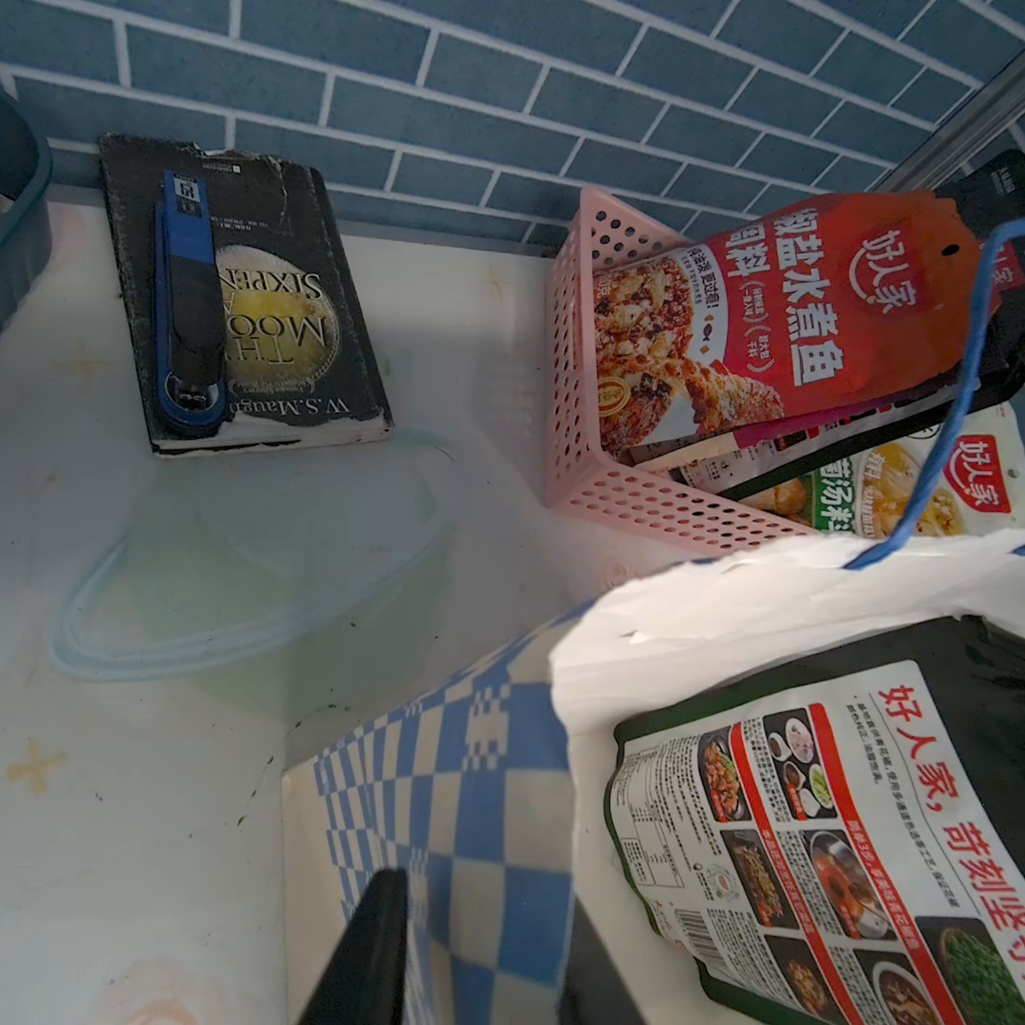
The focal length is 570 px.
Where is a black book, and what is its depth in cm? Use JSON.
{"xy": [300, 365], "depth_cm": 37.7}
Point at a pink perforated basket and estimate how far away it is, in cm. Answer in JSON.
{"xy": [596, 489], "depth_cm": 41.9}
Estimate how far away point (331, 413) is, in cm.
37.5
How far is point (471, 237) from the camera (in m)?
0.538
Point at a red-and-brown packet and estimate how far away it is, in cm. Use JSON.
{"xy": [806, 314], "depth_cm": 39.4}
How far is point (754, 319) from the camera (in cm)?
40.6
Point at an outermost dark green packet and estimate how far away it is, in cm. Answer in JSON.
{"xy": [921, 830], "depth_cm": 19.6}
